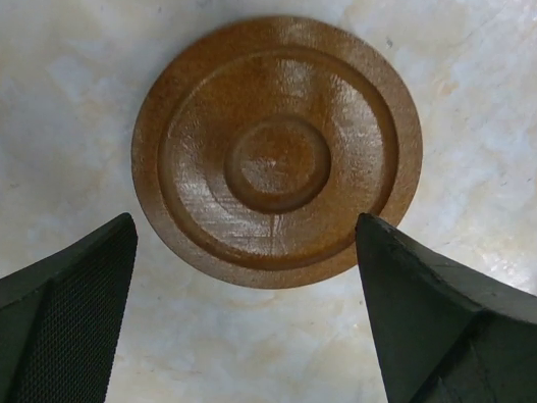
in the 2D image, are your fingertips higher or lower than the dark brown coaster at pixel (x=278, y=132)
lower
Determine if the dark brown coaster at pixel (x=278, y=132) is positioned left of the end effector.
no
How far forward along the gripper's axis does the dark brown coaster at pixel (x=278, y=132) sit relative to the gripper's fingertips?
approximately 1.4 in
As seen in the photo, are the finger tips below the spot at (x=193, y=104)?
yes
